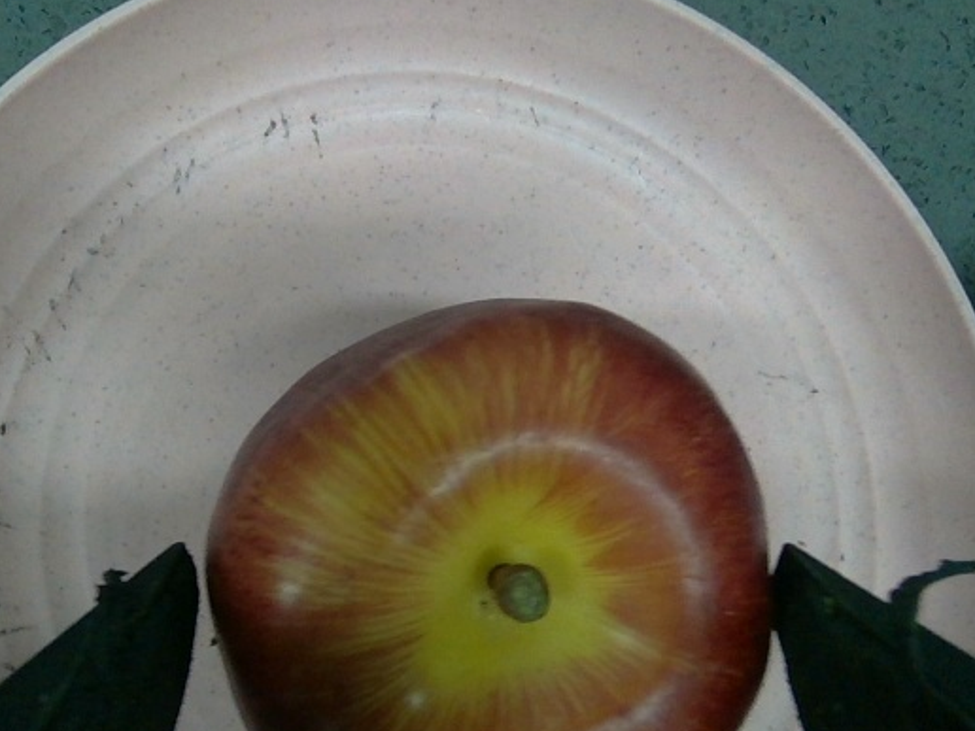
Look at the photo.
In the wrist camera's image, what's the vertical gap between the plate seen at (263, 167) and the gripper's pointing direction? (in centimetres)
3.6 cm up in the tool frame.
What's the along-axis gap between the gripper tips and the plate? (in centimetres)
The plate: 8.8 cm.
Tell me if the plate is further right than the fingers. (Y/N)
N
fingers to the apple how far
(in centimetres)
1.6 cm from the fingertips.
